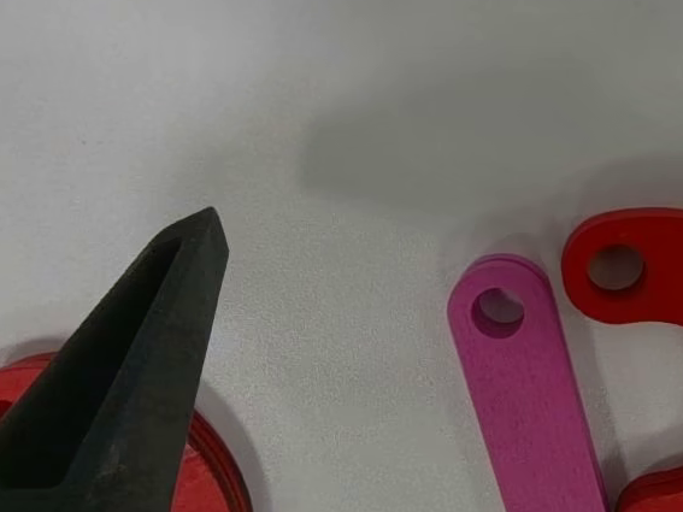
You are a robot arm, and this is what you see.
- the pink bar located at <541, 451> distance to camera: 136mm.
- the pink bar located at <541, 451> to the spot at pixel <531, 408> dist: 8mm.
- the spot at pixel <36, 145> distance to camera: 157mm.
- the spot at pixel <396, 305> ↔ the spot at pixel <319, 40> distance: 48mm.
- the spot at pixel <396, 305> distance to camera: 143mm.
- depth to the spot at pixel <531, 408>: 135mm.
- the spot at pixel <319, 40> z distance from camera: 135mm.
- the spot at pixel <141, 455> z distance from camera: 92mm.
